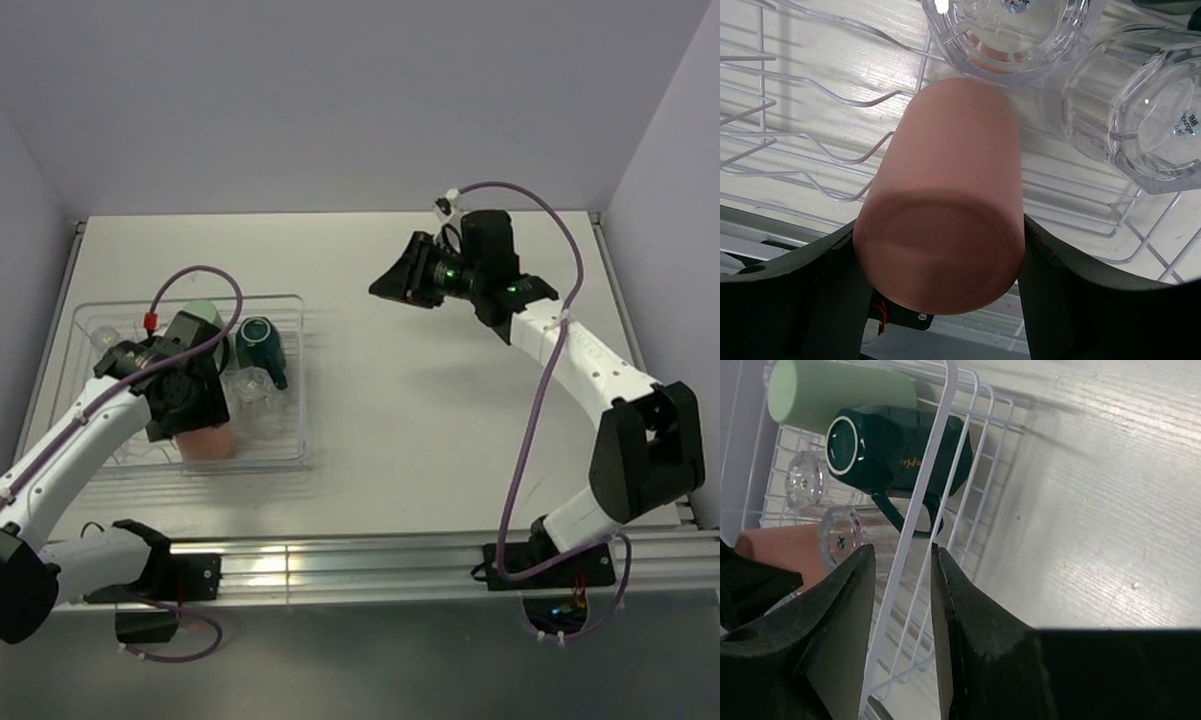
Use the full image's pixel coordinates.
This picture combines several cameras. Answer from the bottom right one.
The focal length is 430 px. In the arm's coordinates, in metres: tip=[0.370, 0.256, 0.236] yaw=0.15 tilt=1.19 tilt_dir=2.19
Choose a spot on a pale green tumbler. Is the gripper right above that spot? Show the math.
Pale green tumbler: pixel (836, 394)
Where the gripper would land: (1152, 549)
Error right in the image ≈ -0.218 m
Error up in the image ≈ 0.138 m
Image right, in the arm's axes = (cos(yaw), sin(yaw)) = (cos(0.15), sin(0.15)) = (0.989, 0.149)
Image up, in the arm's axes = (-sin(yaw), cos(yaw)) = (-0.149, 0.989)
Move = error right × image right + error up × image up = -0.218 × (0.989, 0.149) + 0.138 × (-0.149, 0.989) = (-0.236, 0.104) m
New position = tip + move = (0.370, 0.256) + (-0.236, 0.104) = (0.134, 0.360) m
Length of the move = √((-0.236)² + 0.104²) = 0.258 m
Lined up (within 0.02 m)? 0.258 ≥ 0.02, so no
